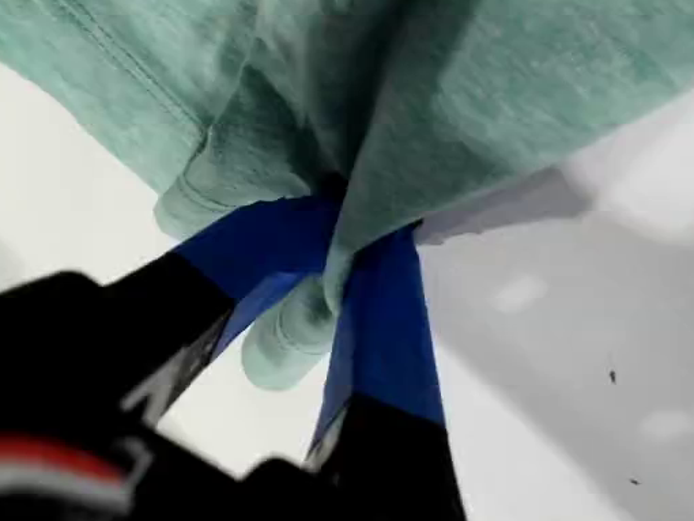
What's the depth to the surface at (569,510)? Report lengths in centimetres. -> 15.1
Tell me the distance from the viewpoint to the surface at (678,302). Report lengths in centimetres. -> 11.4
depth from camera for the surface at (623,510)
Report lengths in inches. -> 5.7
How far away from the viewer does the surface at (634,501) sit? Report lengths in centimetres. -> 14.1
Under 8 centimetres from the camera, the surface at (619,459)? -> No.
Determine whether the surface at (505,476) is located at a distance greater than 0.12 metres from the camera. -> Yes.
